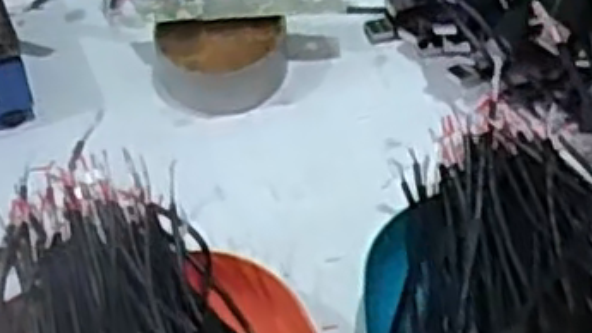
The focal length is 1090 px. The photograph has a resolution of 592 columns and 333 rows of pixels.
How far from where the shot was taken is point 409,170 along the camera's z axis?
1.489ft

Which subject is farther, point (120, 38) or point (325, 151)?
point (120, 38)

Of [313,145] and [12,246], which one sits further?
[313,145]

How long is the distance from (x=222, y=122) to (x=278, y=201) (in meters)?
0.056

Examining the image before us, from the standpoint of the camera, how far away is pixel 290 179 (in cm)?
49.3

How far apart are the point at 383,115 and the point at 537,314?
0.540ft

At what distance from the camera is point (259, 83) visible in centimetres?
53.1

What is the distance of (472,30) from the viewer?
0.496 metres

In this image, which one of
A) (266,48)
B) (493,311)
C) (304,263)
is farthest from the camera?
(266,48)

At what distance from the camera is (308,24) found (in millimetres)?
557

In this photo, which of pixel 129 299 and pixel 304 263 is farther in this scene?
pixel 304 263

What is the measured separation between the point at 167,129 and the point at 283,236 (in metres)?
0.083

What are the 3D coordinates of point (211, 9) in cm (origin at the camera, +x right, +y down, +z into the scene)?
(-4.1, -7.7, 52.7)

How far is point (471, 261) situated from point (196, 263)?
0.336ft

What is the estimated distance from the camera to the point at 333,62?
544 mm

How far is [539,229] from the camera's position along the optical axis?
1.354 feet

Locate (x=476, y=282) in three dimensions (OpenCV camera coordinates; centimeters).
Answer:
(6.4, 4.1, 39.6)

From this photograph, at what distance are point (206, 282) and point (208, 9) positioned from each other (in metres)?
0.166

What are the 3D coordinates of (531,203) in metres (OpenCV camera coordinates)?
(0.088, 0.014, 0.418)

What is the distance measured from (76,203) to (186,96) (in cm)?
13.8

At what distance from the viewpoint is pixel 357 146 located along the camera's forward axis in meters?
0.506

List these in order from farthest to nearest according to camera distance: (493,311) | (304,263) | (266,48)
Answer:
(266,48) → (304,263) → (493,311)

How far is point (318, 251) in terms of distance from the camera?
0.470m
